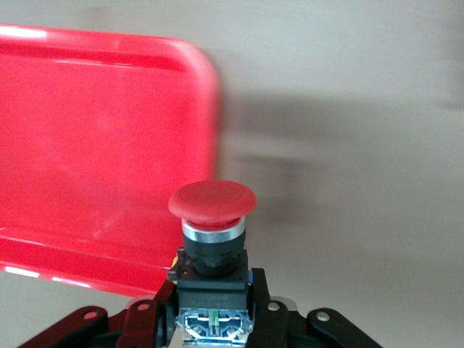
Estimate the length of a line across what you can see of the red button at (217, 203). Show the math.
Real size ≈ 4.0 cm
Edge pixels: (168, 203), (256, 203)
Size in pixels = 256 - 168 = 88 px
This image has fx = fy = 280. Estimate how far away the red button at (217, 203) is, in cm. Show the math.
Distance from the camera = focal length * real size / size in pixels = 280 * 4.0 / 88 = 12.7 cm
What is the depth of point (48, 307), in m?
0.393
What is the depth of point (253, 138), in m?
0.254
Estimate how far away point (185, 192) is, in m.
0.137
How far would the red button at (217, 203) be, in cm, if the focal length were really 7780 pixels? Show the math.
Distance from the camera = focal length * real size / size in pixels = 7780 * 4.0 / 88 = 353.6 cm
